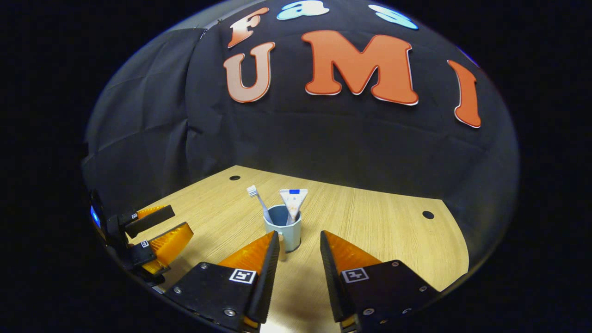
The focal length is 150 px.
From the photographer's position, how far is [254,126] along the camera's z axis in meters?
0.595

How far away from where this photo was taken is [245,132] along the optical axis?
63.2 centimetres

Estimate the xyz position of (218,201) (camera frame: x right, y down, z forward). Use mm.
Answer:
(-288, 129, 475)

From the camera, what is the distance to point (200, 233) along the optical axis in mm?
318

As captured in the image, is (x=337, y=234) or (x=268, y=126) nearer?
(x=337, y=234)

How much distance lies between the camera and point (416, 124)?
0.329 m

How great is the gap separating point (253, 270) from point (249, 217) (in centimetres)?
35.9

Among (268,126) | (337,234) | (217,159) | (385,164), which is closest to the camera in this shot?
(337,234)

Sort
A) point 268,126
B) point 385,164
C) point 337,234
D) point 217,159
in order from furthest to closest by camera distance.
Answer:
point 217,159 → point 268,126 → point 385,164 → point 337,234

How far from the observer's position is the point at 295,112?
0.495m

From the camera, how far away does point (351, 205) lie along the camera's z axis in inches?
18.19

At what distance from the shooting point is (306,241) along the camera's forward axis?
1.067ft

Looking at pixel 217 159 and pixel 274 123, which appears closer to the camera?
pixel 274 123

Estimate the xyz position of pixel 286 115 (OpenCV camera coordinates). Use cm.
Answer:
(-4.1, -23.1, 51.5)

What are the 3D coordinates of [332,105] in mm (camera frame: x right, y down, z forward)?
(116, -237, 428)

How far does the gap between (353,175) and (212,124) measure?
29.03 inches

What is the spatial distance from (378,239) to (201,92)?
1016mm

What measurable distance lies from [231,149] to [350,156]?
1.926ft

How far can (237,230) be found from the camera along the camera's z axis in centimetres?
35.3

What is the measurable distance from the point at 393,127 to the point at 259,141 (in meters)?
0.537

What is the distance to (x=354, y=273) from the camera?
65 millimetres

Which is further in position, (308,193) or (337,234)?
(308,193)

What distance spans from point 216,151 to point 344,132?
68.9 cm
